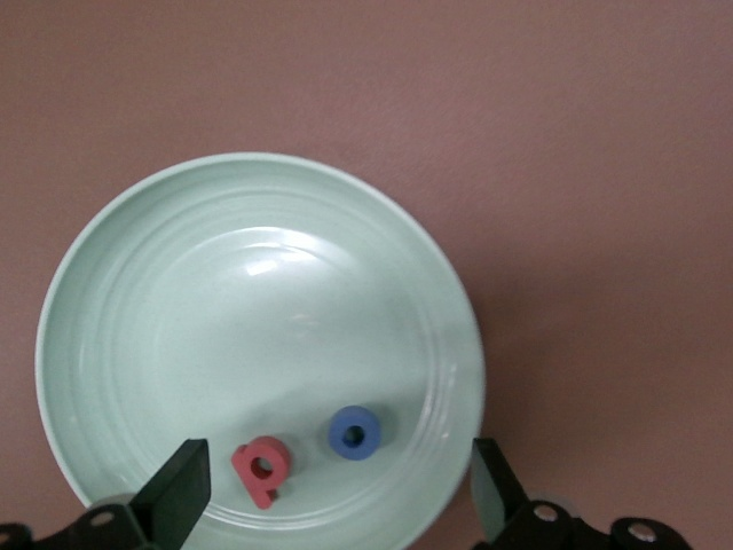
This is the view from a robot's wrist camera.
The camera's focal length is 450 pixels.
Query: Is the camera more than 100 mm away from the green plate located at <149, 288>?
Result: yes
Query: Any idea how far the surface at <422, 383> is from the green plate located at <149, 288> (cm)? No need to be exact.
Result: 14 cm
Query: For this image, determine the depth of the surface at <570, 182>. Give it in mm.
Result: 206 mm
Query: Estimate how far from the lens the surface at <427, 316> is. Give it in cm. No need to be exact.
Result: 20 cm
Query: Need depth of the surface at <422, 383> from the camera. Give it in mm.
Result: 205 mm
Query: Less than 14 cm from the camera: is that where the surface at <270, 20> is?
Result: no
